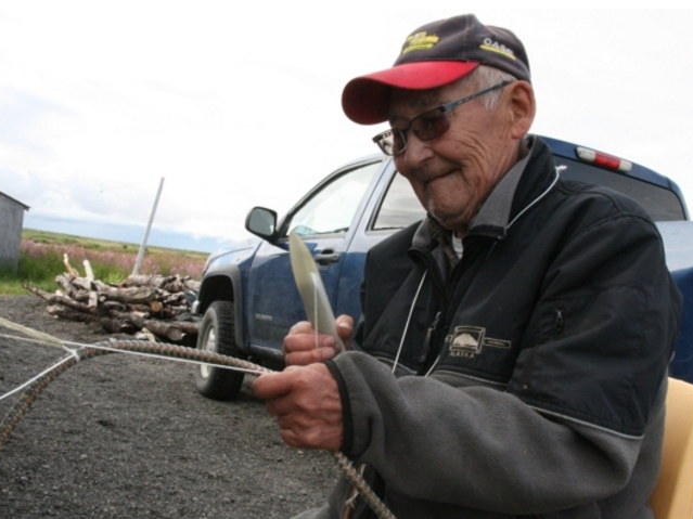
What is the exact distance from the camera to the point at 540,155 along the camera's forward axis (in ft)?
5.32

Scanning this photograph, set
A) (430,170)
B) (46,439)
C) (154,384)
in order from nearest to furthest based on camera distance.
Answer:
(430,170) → (46,439) → (154,384)

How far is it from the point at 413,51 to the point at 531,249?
2.02ft

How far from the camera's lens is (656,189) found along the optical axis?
3909mm

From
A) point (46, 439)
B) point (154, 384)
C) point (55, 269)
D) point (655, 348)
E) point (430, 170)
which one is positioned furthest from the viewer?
point (55, 269)

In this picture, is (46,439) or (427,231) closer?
(427,231)

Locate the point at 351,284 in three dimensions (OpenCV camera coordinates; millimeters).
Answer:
(31, 145, 3900)

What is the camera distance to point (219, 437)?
463cm

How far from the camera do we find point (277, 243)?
5.04 metres

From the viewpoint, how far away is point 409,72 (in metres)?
1.61

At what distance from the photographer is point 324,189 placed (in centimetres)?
509

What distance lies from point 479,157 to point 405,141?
0.69 ft

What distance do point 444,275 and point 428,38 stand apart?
59 centimetres

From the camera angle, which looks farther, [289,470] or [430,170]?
[289,470]

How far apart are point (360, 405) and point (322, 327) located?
0.41m

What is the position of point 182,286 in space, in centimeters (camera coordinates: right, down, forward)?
(-301, 50, 1228)

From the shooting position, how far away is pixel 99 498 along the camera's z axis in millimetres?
3136

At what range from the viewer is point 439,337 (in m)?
1.56

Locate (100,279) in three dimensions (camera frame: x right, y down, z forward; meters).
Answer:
(-6.23, 0.49, 16.85)

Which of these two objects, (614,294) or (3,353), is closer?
(614,294)

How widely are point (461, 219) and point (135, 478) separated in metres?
2.60

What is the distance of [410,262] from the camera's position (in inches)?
73.1

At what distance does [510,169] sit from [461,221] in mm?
176
